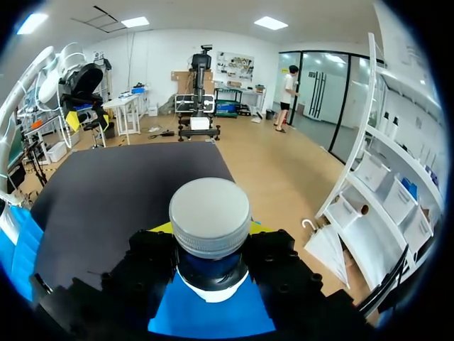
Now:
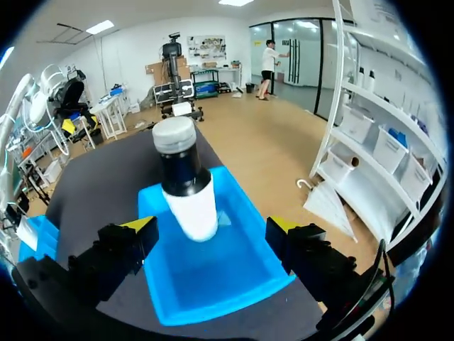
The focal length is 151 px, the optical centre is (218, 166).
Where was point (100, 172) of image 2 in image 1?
[102, 179]
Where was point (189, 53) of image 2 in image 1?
[216, 68]
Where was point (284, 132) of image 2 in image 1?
[297, 167]
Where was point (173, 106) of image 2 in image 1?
[191, 118]
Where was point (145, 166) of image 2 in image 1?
[155, 189]
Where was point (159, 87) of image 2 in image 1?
[182, 96]
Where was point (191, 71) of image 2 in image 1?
[216, 87]
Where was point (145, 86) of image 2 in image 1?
[167, 91]
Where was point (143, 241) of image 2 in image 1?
on the gripper
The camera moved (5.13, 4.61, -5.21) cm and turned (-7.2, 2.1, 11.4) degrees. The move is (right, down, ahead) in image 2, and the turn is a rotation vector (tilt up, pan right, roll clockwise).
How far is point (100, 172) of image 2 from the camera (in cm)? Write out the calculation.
Match in image 1: (102, 179)
Lens distortion: too large to triangulate
Depth by eye ~ 40.2 cm
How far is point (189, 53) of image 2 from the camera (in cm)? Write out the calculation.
Match in image 1: (216, 68)
Lens distortion: too large to triangulate
Depth by eye ~ 315.9 cm
